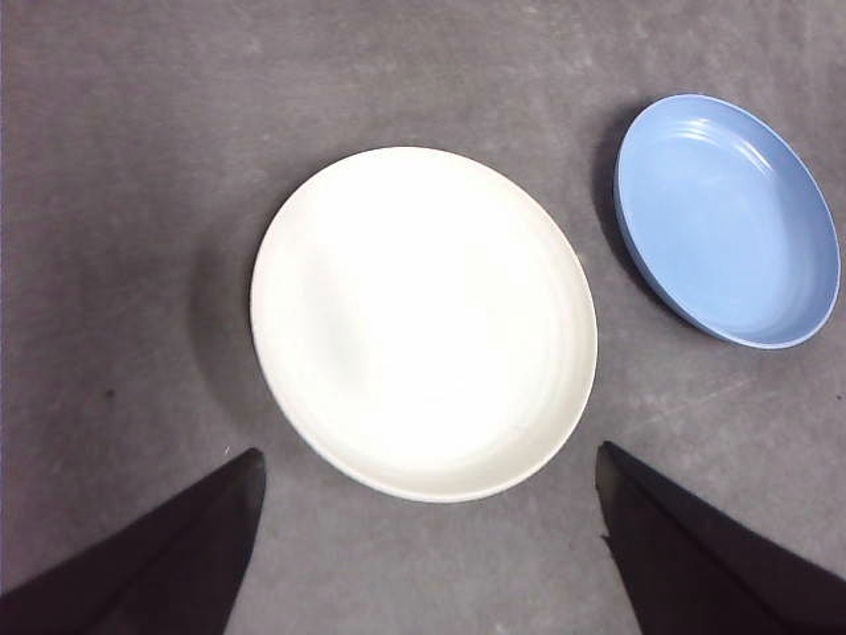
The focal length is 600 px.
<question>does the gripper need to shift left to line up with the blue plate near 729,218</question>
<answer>No</answer>
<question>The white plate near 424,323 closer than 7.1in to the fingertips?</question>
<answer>No</answer>
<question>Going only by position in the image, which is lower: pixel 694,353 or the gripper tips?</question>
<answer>The gripper tips</answer>
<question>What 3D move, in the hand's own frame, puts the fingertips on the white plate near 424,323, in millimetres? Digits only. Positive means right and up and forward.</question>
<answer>(-6, -55, 222)</answer>
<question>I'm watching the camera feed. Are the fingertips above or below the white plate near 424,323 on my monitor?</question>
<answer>Below</answer>
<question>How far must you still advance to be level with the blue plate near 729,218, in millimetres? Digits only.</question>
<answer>360</answer>
